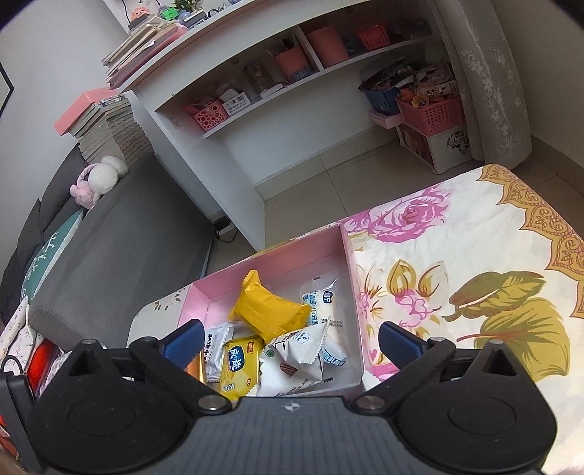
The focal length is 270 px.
Q1. Measure how far pixel (276, 152) and pixel (248, 224) are from each other. (Unit: centimetres)
A1. 40.3

Q2. Measure how far pixel (123, 72) and pixel (374, 292) are from each other. (Unit: centimetres)
A2. 72.8

Q3. Measure how far pixel (104, 228) and pixel (71, 217) are from each other. (Unit: centimetres)
A3. 28.2

